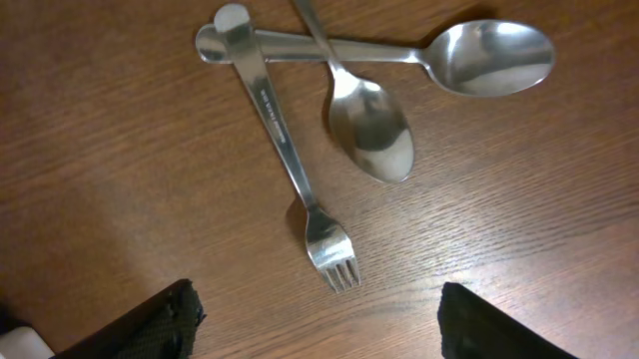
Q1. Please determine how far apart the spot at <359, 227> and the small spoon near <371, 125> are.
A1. approx. 72mm

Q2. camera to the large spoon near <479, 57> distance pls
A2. approx. 183mm

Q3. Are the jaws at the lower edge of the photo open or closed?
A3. The jaws are open.

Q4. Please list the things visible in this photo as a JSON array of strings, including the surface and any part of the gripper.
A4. ["fork", "spoon", "spoon", "brown wooden surface", "black gripper finger", "black gripper finger", "partly visible black and white object"]

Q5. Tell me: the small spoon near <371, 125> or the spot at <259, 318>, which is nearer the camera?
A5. the small spoon near <371, 125>

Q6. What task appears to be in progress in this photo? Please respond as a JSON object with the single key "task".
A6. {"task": "picking up cutlery from a wooden surface"}

